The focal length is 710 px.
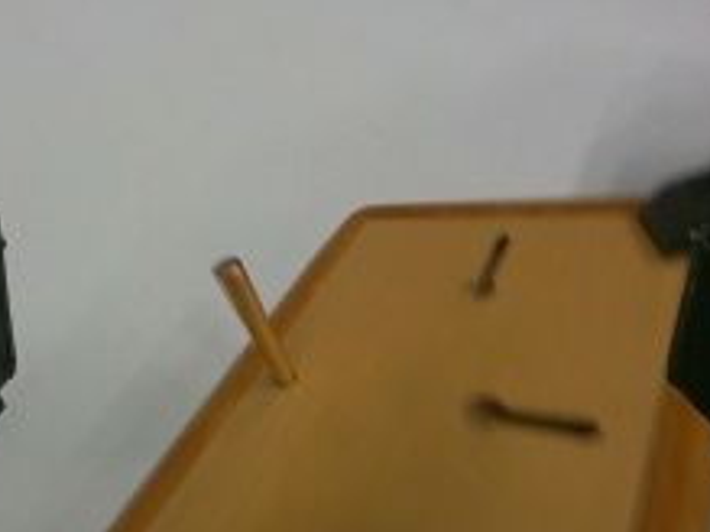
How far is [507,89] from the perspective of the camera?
14.11 inches

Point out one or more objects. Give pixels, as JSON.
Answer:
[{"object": "thin brass-coloured peg", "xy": [251, 319]}]

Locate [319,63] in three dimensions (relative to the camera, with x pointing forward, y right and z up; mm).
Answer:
(349, -18, 102)

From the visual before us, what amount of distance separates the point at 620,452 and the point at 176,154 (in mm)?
206

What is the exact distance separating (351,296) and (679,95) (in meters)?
0.256

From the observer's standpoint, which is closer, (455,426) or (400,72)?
(455,426)

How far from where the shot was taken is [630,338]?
0.554 ft

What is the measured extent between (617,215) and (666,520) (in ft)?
0.294

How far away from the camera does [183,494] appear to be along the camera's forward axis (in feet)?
0.578

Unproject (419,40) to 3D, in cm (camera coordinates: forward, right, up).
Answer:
(37.7, 3.4, 12.1)

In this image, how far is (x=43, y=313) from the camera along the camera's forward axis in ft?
0.742

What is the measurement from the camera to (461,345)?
0.180 metres

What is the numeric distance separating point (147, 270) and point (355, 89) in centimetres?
14.7

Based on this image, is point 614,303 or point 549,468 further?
point 614,303

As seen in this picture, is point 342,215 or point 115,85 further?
point 115,85

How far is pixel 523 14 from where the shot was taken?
1.360 feet

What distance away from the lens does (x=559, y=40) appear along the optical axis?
1.310ft

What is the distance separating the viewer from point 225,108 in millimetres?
312
